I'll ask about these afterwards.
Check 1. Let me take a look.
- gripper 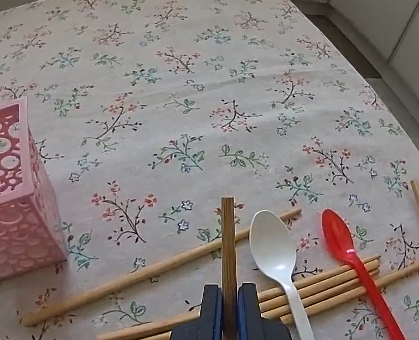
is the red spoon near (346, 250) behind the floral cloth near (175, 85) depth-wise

No.

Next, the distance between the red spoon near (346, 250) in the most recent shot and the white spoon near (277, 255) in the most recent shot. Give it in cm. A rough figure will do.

6

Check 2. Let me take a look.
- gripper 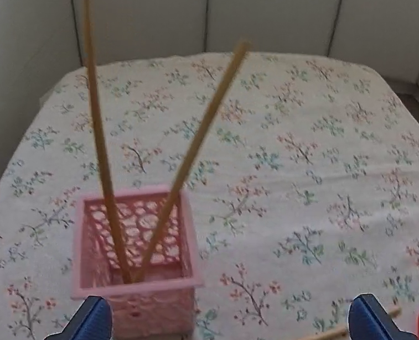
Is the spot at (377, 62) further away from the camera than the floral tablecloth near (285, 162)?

Yes.

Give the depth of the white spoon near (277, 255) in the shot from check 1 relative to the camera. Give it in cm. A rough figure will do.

25

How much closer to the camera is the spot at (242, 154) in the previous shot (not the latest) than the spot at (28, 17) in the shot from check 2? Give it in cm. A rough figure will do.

31

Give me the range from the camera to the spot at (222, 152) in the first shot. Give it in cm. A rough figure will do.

32

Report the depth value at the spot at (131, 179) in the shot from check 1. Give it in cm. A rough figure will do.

29

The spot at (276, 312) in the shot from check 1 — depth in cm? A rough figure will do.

23

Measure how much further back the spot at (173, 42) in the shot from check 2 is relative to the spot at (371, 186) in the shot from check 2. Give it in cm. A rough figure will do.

62

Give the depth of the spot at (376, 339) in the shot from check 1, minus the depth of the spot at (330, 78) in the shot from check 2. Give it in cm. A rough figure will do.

-33

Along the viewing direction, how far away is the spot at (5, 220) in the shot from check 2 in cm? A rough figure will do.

32

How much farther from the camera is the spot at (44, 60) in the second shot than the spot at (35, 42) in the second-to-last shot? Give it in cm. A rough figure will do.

34

